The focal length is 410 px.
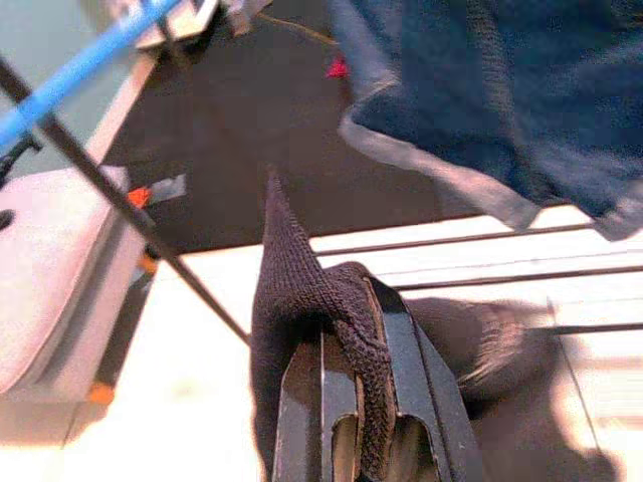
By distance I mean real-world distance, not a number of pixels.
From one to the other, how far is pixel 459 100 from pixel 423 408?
0.953 ft

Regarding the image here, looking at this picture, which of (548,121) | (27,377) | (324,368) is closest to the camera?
(324,368)

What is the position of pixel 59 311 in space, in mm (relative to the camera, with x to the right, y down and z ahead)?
(-493, 146, 764)

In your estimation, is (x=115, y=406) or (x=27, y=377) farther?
(x=115, y=406)

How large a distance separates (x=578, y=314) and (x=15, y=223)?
1218 millimetres

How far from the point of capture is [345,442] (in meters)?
0.07

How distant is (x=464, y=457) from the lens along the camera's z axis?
63 millimetres

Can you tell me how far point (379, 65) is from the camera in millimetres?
331

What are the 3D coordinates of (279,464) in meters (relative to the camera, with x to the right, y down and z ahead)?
(-0.006, 0.036, 0.064)

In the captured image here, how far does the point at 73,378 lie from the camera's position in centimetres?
81.9

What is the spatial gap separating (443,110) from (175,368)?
935mm

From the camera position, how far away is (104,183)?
420 mm

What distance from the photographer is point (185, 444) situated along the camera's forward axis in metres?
0.89

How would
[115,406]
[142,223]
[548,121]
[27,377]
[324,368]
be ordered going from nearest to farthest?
[324,368]
[548,121]
[142,223]
[27,377]
[115,406]

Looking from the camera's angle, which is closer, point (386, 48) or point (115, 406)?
point (386, 48)

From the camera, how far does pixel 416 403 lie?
65mm

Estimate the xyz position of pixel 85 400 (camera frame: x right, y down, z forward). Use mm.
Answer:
(-506, 357, 871)

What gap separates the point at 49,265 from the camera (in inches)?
31.40

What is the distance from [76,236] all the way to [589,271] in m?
1.08

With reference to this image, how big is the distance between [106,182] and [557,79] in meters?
0.41

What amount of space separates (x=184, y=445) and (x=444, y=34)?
3.086 feet

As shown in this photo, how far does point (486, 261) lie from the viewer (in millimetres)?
937

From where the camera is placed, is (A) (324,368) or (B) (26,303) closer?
(A) (324,368)
